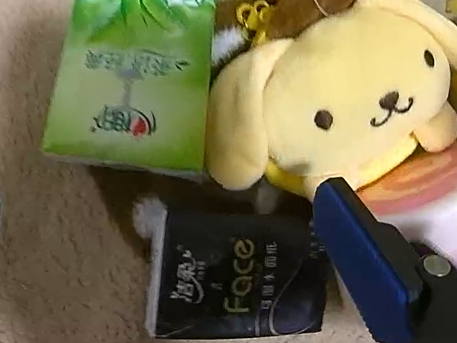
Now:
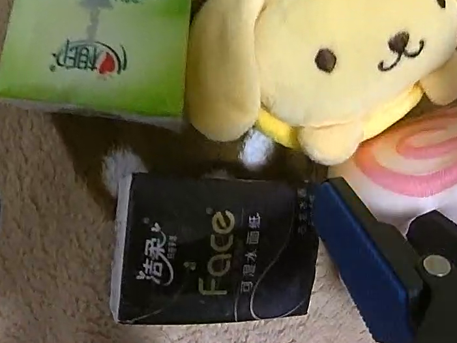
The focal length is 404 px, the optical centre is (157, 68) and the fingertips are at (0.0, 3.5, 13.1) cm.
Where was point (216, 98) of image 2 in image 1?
[230, 153]
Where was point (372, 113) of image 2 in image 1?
[368, 163]
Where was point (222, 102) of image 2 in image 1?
[236, 156]
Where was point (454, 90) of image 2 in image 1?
[446, 138]
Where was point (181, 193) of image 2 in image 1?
[209, 224]
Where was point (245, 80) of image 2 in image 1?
[255, 137]
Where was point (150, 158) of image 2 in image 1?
[175, 204]
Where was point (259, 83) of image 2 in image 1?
[266, 140]
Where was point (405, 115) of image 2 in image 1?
[400, 163]
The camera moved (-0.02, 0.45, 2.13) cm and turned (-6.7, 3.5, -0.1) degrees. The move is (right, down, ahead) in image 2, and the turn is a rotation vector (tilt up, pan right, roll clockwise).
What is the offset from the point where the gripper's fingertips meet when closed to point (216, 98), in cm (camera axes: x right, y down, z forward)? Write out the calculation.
Same point in image 1: (230, 153)
Lens distortion: too large to triangulate
Depth ≈ 11.6 cm
Right of the camera = (x - centre x) · depth / focal length = (216 - 157) · 11.6 / 404 = 1.7 cm
Down from the camera = (y - centre y) · depth / focal length = (98 - 68) · 11.6 / 404 = 0.9 cm
From the fingertips = (right, down, depth) - fingertips = (1.7, 0.9, 11.6) - (0.0, 3.5, 13.1) = (1.7, -2.6, -1.5) cm
Between the fingers? no
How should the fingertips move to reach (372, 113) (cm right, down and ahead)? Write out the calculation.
Same point in image 1: (368, 163)
Lens distortion: too large to triangulate
Depth ≈ 11.5 cm
Right of the camera ≈ 6.9 cm
Down from the camera ≈ 1.4 cm
From the fingertips = (right, down, depth) - fingertips = (6.9, 1.4, 11.5) - (0.0, 3.5, 13.1) = (6.9, -2.1, -1.6) cm
Between the fingers? no
